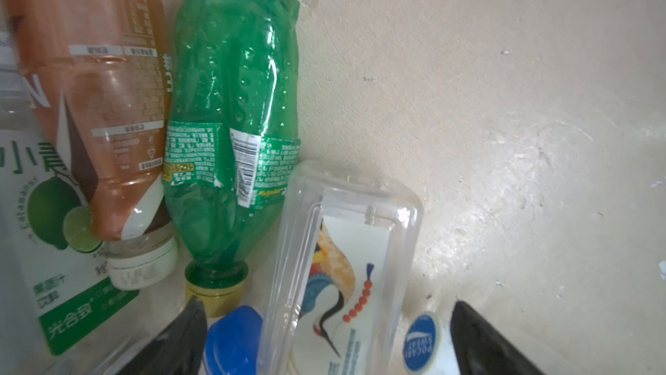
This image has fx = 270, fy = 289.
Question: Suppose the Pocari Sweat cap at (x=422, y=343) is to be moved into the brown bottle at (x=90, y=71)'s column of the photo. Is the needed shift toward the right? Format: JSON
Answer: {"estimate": "no"}

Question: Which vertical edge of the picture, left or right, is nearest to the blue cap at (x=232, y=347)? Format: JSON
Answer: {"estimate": "left"}

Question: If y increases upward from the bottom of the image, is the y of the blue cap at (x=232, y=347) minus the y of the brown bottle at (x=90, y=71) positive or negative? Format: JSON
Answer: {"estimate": "negative"}

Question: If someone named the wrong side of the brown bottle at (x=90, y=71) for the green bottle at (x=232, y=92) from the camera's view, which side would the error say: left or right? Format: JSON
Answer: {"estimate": "left"}

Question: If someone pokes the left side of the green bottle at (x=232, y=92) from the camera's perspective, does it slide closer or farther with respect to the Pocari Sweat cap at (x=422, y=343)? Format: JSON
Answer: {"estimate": "closer"}

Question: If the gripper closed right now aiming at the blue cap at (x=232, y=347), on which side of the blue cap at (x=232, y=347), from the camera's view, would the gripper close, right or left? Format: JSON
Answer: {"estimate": "right"}

